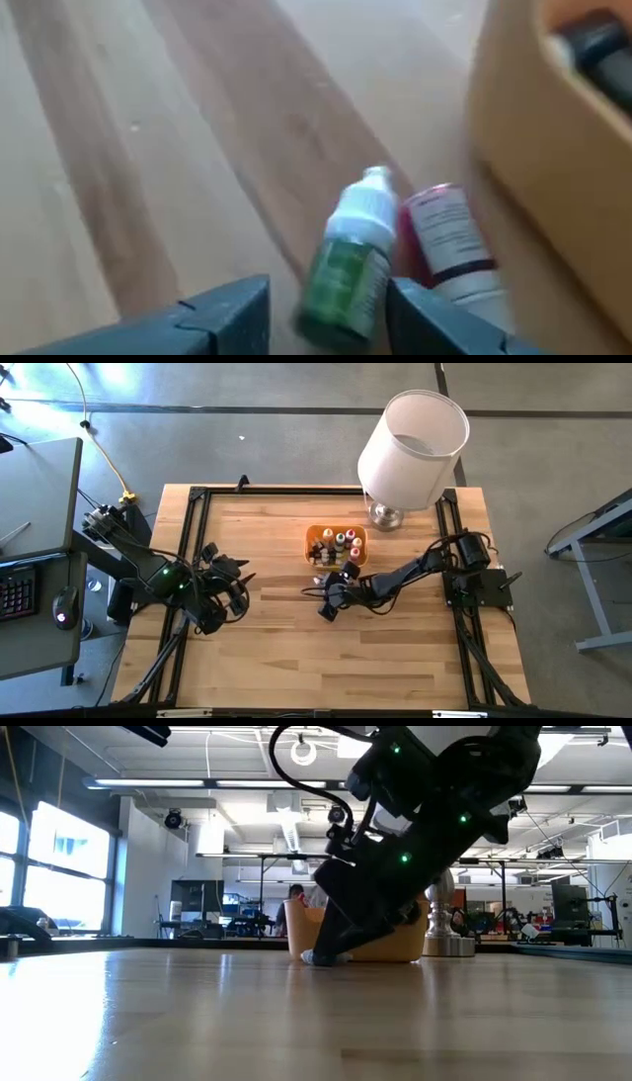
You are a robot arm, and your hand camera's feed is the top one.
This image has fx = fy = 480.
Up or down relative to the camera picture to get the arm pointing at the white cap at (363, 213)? up
